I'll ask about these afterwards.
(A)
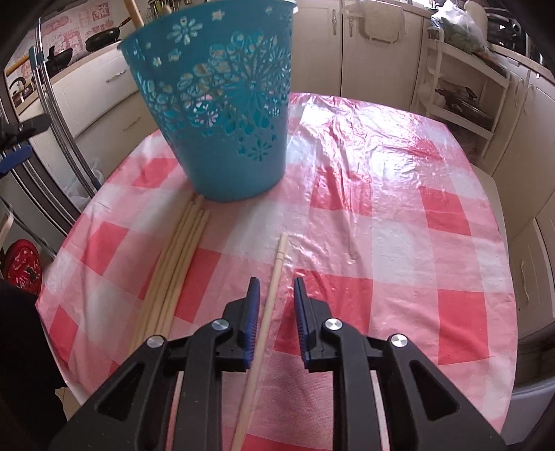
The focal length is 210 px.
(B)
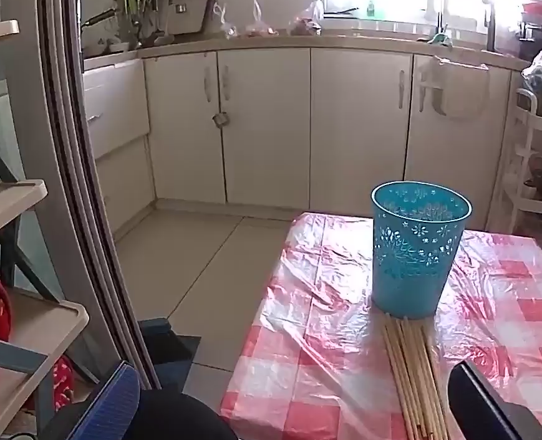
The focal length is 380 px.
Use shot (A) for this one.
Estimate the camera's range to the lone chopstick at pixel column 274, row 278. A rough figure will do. 142 millimeters.
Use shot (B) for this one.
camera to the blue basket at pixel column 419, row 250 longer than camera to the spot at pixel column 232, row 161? No.
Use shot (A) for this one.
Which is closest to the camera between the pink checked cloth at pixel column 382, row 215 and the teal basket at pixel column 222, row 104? The teal basket.
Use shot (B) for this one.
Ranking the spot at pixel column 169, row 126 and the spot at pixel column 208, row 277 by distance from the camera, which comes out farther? The spot at pixel column 169, row 126.
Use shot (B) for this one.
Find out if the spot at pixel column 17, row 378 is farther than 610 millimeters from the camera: No.
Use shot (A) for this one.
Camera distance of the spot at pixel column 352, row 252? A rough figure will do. 147 millimeters.
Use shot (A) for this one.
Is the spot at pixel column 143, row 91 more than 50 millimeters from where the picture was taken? Yes.
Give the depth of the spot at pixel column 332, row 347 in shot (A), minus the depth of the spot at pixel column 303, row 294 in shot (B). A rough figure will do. -481 millimeters.
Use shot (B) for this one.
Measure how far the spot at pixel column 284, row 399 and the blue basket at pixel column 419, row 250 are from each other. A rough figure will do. 234 millimeters.
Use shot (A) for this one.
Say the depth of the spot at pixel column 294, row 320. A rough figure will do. 123 millimeters.
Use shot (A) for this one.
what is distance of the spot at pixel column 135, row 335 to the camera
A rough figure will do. 117 millimeters.
